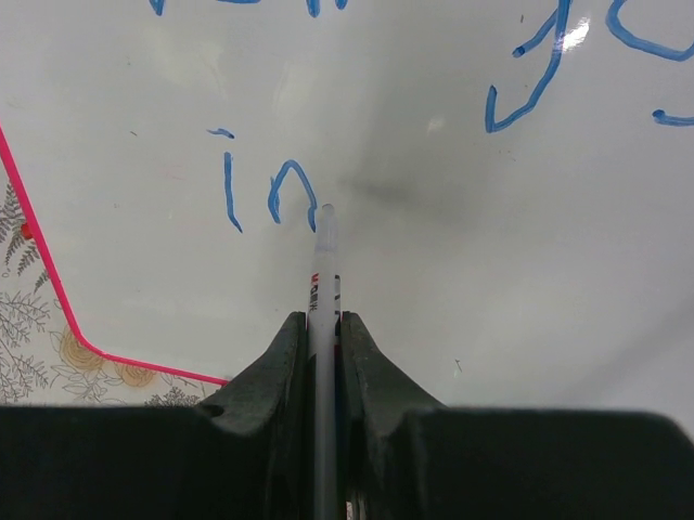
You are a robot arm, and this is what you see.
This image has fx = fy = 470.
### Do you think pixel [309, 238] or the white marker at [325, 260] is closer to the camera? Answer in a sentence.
Looking at pixel [309, 238] and the white marker at [325, 260], what sits nearer the lens is the white marker at [325, 260].

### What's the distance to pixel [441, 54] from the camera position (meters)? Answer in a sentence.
Measured from the camera, pixel [441, 54] is 0.158 m away.

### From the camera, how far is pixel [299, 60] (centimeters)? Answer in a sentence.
The z-distance from the camera to pixel [299, 60] is 16.4 cm.

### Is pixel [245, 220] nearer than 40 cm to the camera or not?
Yes

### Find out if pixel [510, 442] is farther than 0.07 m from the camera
No

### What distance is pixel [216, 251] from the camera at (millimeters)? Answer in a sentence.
Pixel [216, 251] has a depth from the camera of 229 mm.

